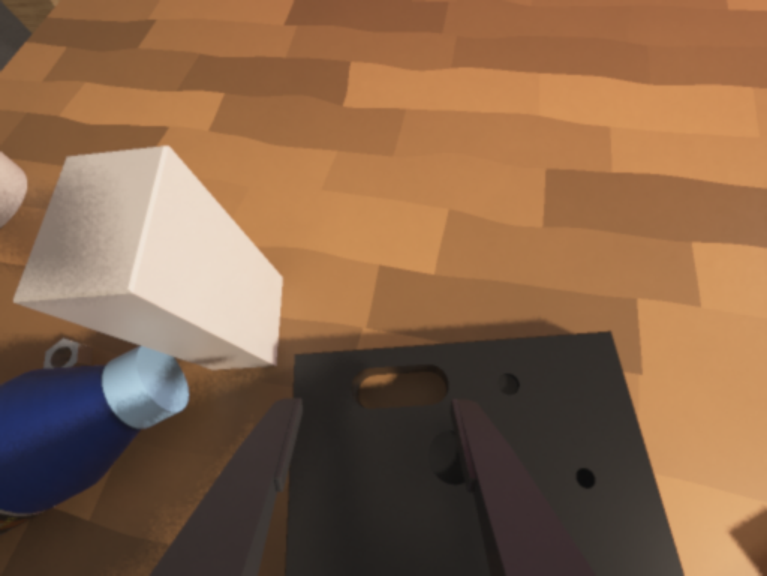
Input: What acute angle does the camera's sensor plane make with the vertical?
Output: 67 deg
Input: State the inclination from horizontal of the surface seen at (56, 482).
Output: 69 deg
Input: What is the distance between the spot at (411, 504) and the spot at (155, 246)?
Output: 114 mm
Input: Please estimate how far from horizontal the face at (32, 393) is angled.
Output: 32 deg
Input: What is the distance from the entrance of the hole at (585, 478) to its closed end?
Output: 10 mm
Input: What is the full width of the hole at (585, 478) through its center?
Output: 6 mm
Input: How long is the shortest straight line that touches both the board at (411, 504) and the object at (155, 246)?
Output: 14 mm
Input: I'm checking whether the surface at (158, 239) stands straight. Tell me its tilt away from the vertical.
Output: 0 deg
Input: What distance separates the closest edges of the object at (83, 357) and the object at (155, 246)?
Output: 62 mm
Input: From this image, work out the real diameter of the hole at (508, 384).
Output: 8 mm
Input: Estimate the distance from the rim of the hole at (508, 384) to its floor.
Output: 3 mm
